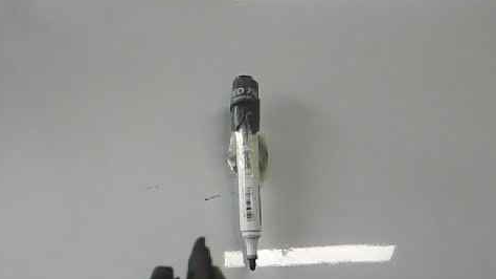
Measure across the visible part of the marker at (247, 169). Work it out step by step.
Real size: about 12.4 cm
Opposite edges: (247, 76), (247, 260)
Size in the image = 260 - 76 = 184 px
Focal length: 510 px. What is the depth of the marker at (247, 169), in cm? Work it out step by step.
Depth = focal length * real size / size in the image = 510 * 12.4 / 184 = 34.4 cm
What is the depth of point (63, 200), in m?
0.38
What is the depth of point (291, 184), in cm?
38.0
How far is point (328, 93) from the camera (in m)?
0.40
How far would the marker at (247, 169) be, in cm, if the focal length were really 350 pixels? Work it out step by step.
Depth = focal length * real size / size in the image = 350 * 12.4 / 184 = 23.6 cm
